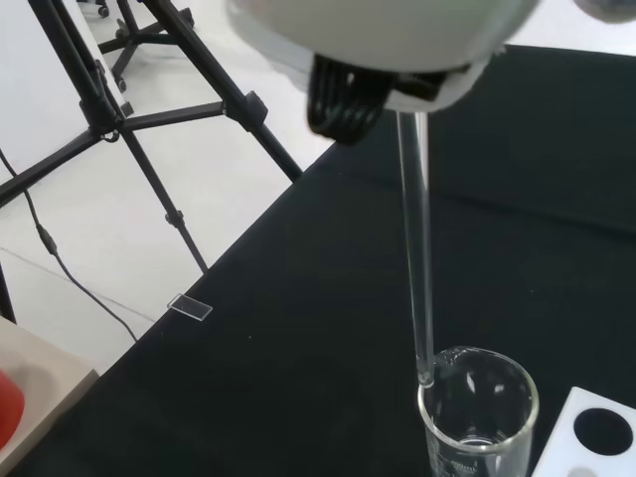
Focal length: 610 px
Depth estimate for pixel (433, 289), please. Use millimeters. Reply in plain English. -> Looking through the camera, pixel (433, 289) is about 550 millimeters away.
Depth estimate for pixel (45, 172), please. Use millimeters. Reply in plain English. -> Looking through the camera, pixel (45, 172) is about 700 millimeters away.
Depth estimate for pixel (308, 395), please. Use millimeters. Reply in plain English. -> Looking through the camera, pixel (308, 395) is about 491 millimeters away.
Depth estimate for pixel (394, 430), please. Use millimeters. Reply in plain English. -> Looking through the camera, pixel (394, 430) is about 454 millimeters away.
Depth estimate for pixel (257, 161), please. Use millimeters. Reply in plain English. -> Looking through the camera, pixel (257, 161) is about 2035 millimeters away.
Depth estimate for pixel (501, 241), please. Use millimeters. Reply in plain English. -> Looking through the camera, pixel (501, 241) is about 580 millimeters away.
